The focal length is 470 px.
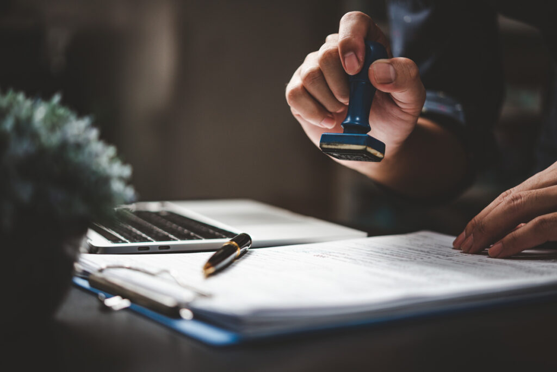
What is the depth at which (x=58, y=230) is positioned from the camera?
261mm

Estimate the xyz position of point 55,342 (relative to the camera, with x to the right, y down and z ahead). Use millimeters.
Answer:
(-128, 90, 268)

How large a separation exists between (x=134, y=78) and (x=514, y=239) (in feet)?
6.25

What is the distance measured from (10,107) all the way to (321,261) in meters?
0.27

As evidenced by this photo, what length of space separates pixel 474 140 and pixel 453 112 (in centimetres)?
6

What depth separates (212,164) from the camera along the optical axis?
2105mm

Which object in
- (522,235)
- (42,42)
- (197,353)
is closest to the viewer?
(197,353)

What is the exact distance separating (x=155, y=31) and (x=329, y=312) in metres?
1.99

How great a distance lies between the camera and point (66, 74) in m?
1.87

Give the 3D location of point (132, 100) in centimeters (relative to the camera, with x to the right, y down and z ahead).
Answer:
(-65, -38, 207)

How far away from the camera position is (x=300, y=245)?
505 mm

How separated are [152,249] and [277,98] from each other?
1738 millimetres

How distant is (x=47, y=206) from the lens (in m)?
0.25

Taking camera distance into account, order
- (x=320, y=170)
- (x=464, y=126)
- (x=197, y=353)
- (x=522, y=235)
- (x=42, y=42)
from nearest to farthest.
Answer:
1. (x=197, y=353)
2. (x=522, y=235)
3. (x=464, y=126)
4. (x=42, y=42)
5. (x=320, y=170)

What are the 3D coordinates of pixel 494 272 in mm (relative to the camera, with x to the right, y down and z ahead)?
(176, 71, 380)

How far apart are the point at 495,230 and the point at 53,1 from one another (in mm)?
2021

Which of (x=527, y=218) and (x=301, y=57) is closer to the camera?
(x=527, y=218)

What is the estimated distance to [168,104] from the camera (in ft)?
6.73

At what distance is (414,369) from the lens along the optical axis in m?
0.25

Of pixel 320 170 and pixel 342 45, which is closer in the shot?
pixel 342 45

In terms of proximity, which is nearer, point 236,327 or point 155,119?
point 236,327

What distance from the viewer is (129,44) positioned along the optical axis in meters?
2.04

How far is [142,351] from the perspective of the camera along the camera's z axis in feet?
0.85
